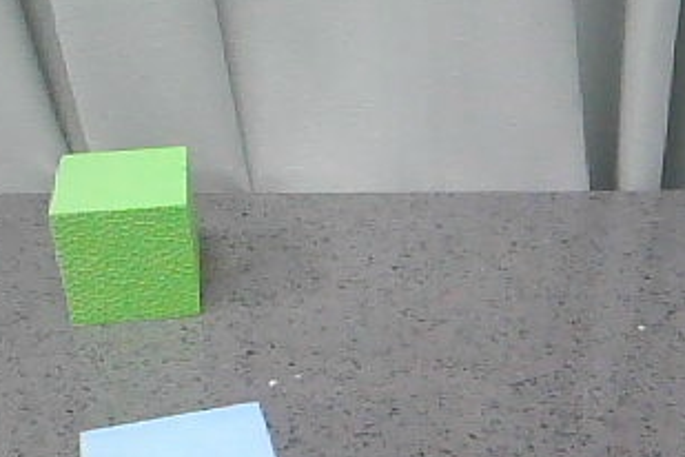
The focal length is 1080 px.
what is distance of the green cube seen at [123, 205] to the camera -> 0.488 metres.
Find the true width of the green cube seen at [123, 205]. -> 0.063 metres.
